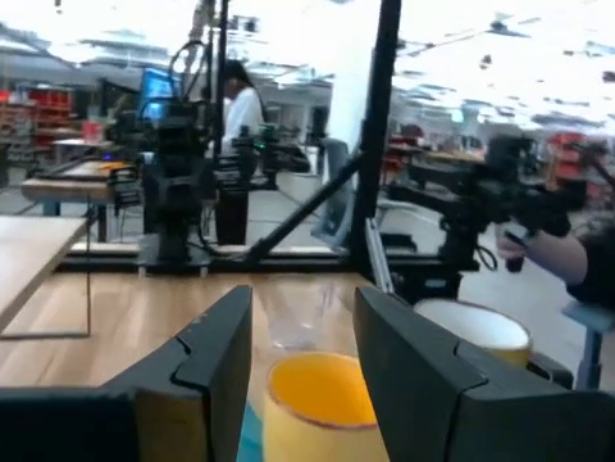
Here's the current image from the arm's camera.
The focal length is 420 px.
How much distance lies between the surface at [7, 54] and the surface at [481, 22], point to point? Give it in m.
4.770

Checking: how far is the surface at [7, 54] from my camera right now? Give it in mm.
3932

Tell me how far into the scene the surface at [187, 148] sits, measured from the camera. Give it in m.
0.623

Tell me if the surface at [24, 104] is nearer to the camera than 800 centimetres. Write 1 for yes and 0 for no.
1

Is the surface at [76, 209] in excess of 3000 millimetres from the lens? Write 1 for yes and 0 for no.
0

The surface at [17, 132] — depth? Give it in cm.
406.0

